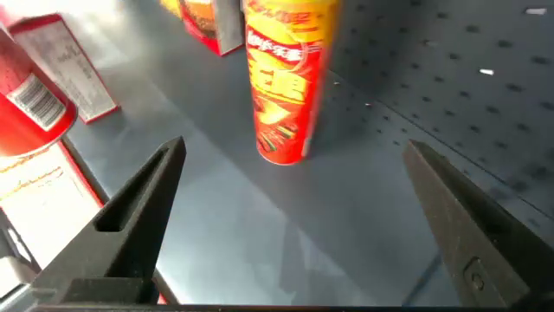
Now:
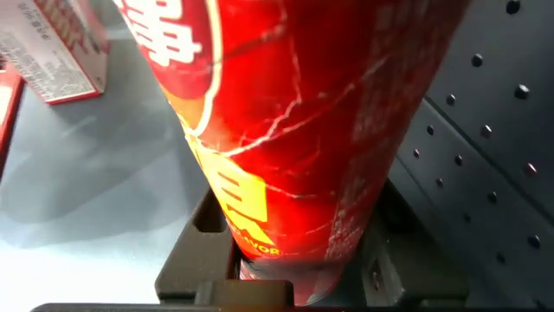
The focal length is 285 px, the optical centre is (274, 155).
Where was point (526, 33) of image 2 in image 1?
[343, 27]
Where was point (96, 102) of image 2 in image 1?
[107, 117]
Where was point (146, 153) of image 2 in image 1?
[167, 137]
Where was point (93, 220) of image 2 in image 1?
hidden
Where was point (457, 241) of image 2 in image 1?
[349, 123]
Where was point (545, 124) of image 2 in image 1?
[359, 59]
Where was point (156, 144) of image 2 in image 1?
[169, 130]
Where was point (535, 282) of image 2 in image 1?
[378, 124]
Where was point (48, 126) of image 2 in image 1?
[82, 142]
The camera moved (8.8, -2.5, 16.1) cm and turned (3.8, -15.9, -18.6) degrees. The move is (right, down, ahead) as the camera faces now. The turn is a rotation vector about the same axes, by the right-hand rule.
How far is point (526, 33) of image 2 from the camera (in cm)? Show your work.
In image 1: (343, 27)
Lens distortion: small
Without the rotation = (343, 27) rotated by (-3.8, 15.9, 18.6) degrees = (471, 78)
Disparity in x = 471 - 526 = -55 px
Pixels from centre = 471 - 274 = 197 px
Depth = (focal length * move right - pixels from centre * move ahead) / disparity = (285 * 8.8 - 197 * 16.1) / (-55) = (2508 - 3171.7) / (-55) = -663.7 / (-55) = 12.1 cm
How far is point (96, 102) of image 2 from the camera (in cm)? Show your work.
In image 1: (107, 117)
Lens distortion: small
Without the rotation = (107, 117) rotated by (-3.8, 15.9, 18.6) degrees = (215, 105)
Disparity in x = 215 - 96 = 119 px
Pixels from centre = 215 - 274 = -59 px
Depth = (focal length * move right - pixels from centre * move ahead) / disparity = (285 * 8.8 - (-59) * 16.1) / 119 = (2508 - (-949.9)) / 119 = 3457.9 / 119 = 29.1 cm
